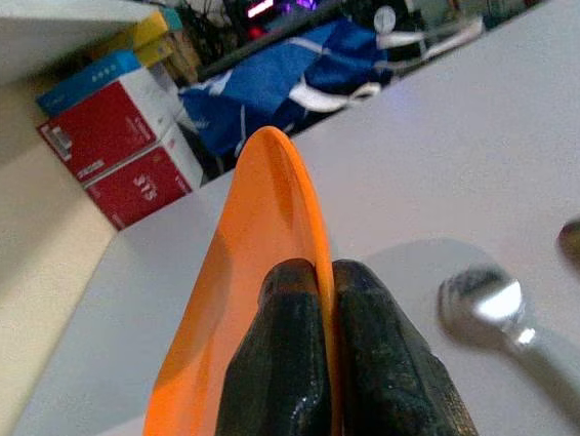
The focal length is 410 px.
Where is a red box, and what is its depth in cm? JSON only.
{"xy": [132, 123], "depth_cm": 63.8}
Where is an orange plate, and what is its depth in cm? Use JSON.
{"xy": [272, 221], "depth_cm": 15.2}
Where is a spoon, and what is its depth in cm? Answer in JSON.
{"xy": [481, 302], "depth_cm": 22.5}
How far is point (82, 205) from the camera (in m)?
0.659
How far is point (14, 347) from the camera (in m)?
0.419
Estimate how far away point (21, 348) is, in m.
0.426
